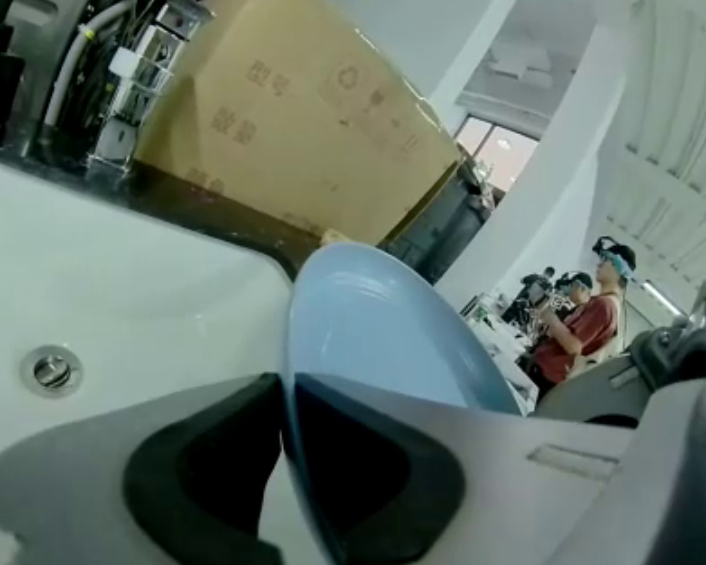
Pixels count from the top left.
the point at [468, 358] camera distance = 19.5 cm
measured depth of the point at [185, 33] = 14.9 cm
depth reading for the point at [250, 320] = 30.7 cm
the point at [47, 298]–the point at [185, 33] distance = 29.3 cm
